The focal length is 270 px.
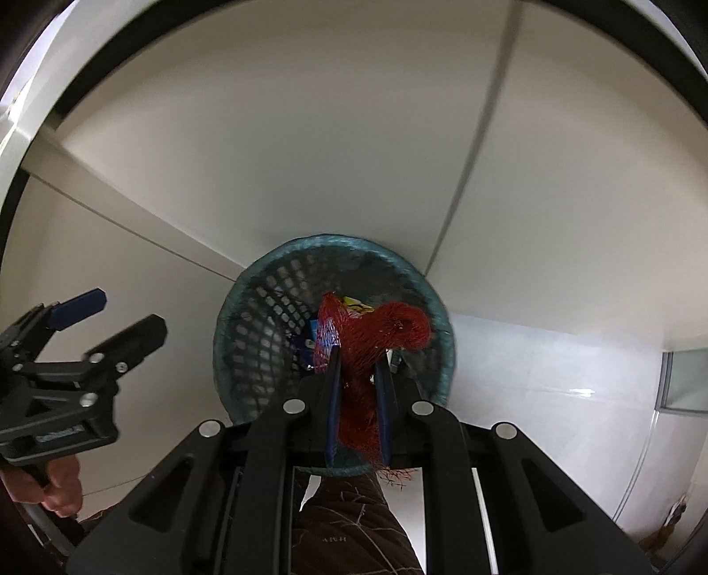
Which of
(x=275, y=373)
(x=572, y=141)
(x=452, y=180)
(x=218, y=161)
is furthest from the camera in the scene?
(x=275, y=373)

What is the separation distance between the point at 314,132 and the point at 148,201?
314mm

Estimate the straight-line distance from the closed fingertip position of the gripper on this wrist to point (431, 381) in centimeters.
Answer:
18.0

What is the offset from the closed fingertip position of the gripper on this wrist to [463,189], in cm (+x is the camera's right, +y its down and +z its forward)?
(6.8, -10.3, 3.5)

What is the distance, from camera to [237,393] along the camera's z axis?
28.8cm

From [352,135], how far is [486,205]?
4.12 inches

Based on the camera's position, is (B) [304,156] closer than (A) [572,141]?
No

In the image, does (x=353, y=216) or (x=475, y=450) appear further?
(x=353, y=216)

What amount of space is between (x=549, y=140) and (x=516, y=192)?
5.3cm

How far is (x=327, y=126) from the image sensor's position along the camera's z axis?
134 millimetres

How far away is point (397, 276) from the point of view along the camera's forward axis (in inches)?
11.77

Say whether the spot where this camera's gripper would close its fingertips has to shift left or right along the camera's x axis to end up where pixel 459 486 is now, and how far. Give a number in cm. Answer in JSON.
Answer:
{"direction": "right", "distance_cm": 2.1}

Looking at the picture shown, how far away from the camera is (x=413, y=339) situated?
0.375ft

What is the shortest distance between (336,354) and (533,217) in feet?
0.546

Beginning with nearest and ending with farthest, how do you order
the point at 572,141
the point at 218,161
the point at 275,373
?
the point at 572,141 < the point at 218,161 < the point at 275,373

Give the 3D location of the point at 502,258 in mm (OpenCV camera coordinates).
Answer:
(142, -31, 247)

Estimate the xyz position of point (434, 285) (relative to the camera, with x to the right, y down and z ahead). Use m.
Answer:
(0.116, -0.005, 0.414)

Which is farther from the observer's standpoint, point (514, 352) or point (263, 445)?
point (514, 352)

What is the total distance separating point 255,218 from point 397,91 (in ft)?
0.815

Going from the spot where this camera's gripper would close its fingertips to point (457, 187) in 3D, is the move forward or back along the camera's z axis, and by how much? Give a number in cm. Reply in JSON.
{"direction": "forward", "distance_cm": 3.4}

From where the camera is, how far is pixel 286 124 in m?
0.136

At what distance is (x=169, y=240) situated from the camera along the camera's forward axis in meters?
0.393

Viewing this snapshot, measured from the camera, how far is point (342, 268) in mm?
349

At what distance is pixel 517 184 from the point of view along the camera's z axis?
0.139 metres

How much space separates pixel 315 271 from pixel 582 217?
0.307 meters

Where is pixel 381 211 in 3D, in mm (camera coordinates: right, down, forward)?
(18, -66, 226)

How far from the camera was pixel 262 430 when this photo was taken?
6.4 centimetres
